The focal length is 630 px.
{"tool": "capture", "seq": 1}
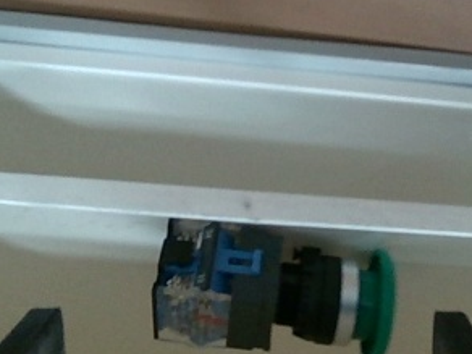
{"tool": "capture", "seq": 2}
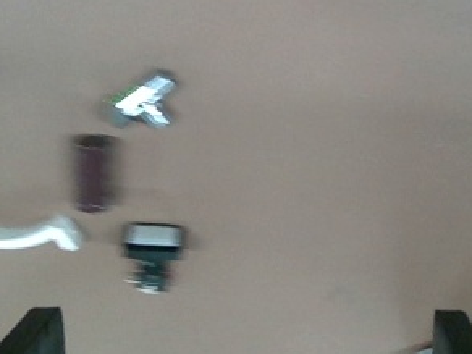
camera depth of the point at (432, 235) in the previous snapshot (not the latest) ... 8 in
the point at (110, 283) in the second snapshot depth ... 24 in
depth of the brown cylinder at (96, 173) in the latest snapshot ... 21 in
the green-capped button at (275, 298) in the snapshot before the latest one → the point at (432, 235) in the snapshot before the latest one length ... 2 in
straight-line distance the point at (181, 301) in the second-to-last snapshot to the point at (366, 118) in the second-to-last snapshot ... 4 in
